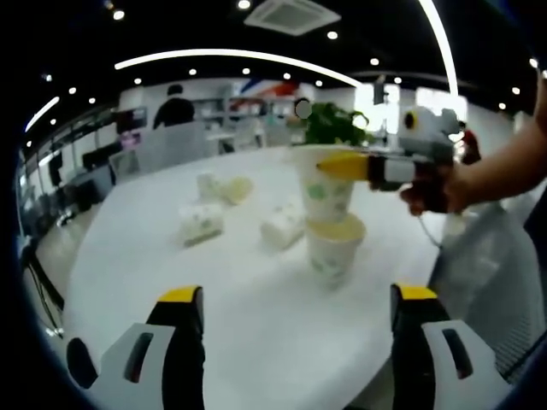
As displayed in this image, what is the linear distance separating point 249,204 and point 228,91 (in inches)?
214.45

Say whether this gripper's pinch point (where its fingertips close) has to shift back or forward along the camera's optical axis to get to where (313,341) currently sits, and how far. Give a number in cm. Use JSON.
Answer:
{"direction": "forward", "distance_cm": 3.7}

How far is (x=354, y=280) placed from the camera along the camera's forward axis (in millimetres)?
242

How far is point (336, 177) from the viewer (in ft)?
0.568

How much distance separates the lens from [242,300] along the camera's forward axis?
0.691 feet

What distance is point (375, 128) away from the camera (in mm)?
5077

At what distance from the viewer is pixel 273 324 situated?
0.182m

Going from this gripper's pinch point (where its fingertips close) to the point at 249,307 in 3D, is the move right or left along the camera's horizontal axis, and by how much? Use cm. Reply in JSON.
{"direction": "left", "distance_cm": 5.2}

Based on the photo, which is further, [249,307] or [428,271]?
[428,271]

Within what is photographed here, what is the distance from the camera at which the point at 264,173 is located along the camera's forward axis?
2.293 ft

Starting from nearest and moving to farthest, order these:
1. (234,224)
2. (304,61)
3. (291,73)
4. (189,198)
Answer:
(234,224) < (189,198) < (304,61) < (291,73)

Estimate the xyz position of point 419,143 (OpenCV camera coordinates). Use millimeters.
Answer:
(153, -81, 171)

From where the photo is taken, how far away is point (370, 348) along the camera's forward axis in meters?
0.145

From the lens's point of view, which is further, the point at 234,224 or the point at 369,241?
the point at 234,224

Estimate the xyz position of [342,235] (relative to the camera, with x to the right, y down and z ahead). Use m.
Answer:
(0.054, 0.027, 0.190)

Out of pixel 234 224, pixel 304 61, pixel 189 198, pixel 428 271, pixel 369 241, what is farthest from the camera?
pixel 304 61

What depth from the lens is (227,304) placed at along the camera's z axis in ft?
0.661

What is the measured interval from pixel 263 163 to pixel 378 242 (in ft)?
2.222

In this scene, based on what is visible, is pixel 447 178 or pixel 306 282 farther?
pixel 306 282

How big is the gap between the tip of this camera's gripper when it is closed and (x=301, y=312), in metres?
0.106

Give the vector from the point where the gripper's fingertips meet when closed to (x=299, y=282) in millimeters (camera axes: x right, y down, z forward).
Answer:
(12, 51, 118)

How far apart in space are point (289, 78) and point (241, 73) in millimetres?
1792

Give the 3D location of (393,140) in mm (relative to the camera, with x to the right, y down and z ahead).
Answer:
(3139, -2163, 4753)

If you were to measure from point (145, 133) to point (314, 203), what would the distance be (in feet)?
3.885

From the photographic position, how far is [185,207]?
0.295 m

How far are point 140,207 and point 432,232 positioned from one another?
2.713 feet

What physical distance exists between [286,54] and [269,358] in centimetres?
533.7
